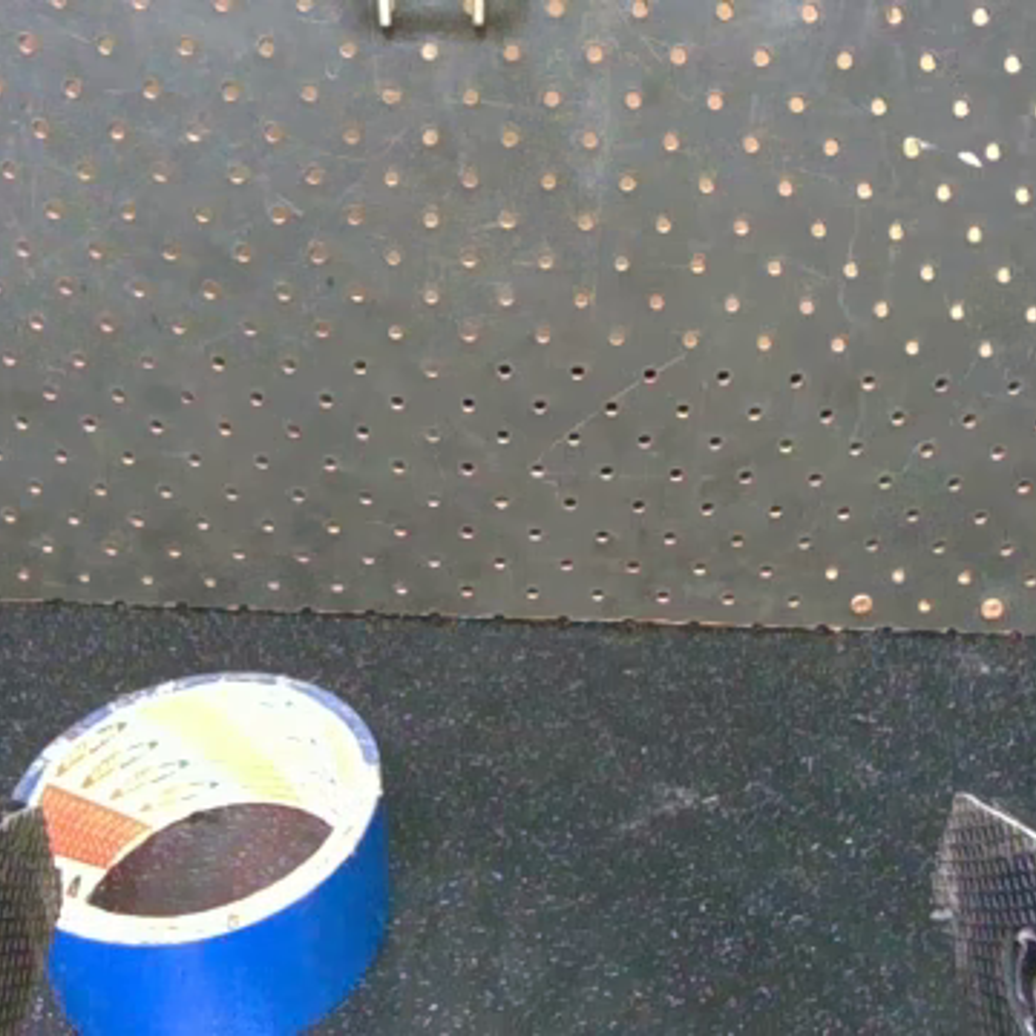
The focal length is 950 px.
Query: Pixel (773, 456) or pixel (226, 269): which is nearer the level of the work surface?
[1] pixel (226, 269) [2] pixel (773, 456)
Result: [2] pixel (773, 456)
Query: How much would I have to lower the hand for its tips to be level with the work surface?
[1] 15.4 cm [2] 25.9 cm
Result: [1] 15.4 cm
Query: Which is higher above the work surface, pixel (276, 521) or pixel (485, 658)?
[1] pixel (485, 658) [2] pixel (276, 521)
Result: [2] pixel (276, 521)
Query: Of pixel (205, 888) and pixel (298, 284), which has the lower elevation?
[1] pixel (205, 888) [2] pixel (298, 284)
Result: [1] pixel (205, 888)
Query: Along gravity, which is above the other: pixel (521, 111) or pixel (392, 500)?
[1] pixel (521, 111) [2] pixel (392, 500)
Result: [1] pixel (521, 111)
